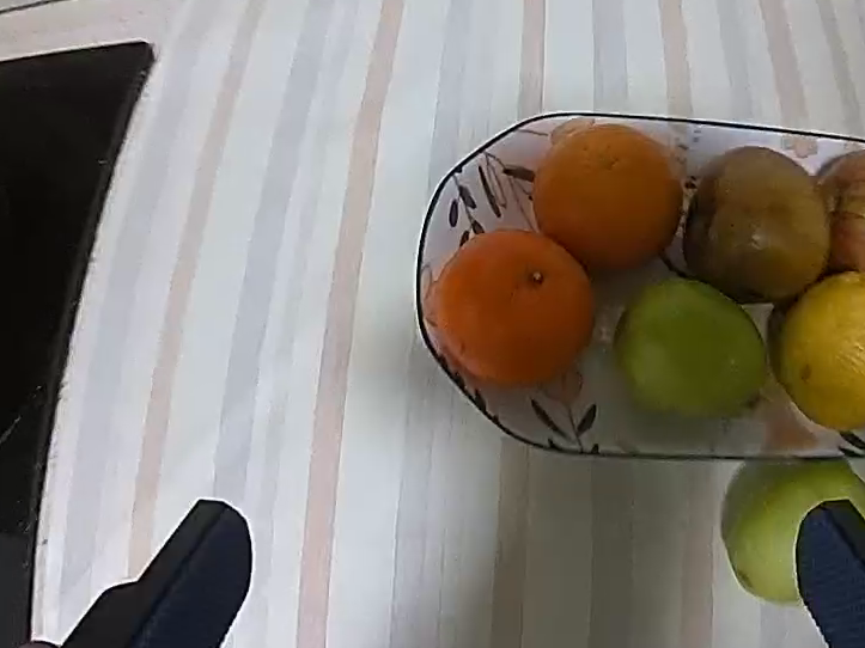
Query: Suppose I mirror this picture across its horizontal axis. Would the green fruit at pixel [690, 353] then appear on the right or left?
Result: Right.
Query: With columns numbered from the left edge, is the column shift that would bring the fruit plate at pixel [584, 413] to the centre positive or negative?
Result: Negative.
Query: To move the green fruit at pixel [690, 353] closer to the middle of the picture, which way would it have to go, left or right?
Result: Left.
